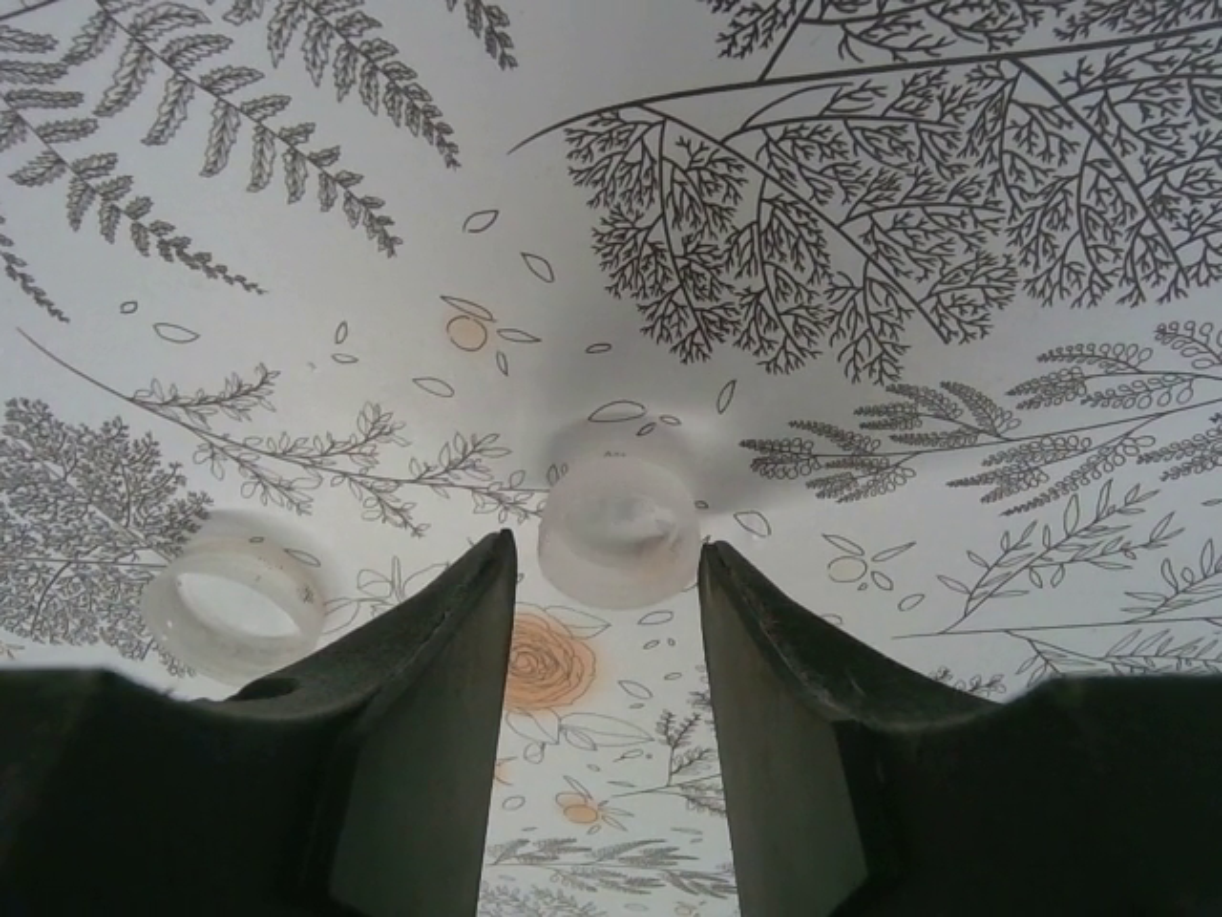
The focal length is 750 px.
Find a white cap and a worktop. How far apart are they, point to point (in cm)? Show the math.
White cap: pixel (615, 518), depth ≈ 15.7 cm
Worktop: pixel (917, 480), depth ≈ 14.8 cm
Difference across the image ≈ 6.0 cm
Depth difference = 15.7 - 14.8 = 0.9 cm
Straight-line distance = √(difference across the image² + depth difference²) = √(6.0² + 0.9²) = 6.1 cm
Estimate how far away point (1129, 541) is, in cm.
15.2
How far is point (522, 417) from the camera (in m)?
0.149
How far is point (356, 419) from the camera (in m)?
0.153
